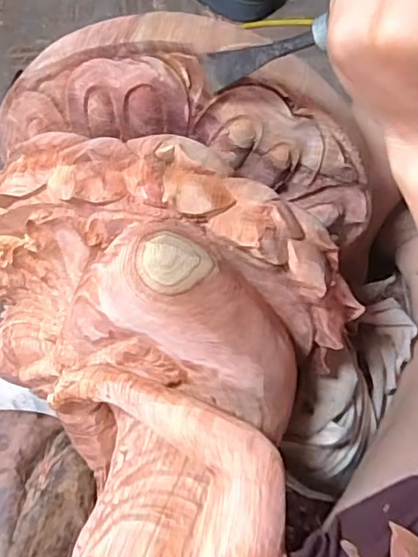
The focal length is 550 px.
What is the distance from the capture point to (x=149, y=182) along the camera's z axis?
251mm

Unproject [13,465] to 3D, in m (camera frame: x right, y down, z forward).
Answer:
(-0.122, 0.114, 0.350)

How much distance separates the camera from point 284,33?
65.5cm

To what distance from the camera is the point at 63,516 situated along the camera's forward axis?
0.351 metres

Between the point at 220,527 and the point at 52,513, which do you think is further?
the point at 52,513

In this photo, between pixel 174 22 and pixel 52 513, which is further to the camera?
pixel 52 513

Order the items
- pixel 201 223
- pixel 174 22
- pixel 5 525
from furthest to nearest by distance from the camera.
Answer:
pixel 5 525 → pixel 174 22 → pixel 201 223

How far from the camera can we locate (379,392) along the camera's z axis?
42.9cm

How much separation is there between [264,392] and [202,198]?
0.102m

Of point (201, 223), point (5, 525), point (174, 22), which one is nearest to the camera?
point (201, 223)

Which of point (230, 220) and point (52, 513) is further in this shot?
point (52, 513)

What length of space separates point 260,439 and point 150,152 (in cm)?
14.1

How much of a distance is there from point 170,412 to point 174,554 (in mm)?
59

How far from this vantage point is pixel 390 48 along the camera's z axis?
0.554ft

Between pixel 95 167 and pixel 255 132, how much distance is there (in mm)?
93

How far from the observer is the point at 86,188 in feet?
0.818

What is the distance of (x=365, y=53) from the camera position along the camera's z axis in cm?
17.6

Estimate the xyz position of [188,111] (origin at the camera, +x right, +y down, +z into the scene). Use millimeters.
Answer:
(-11, -91, 289)

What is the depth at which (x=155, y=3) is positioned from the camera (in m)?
0.667

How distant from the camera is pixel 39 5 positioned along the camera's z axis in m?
0.677

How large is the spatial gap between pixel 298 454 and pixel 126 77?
10.15 inches

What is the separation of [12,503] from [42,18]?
58.6 centimetres

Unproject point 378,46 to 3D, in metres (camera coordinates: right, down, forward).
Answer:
(0.053, -0.074, 0.171)
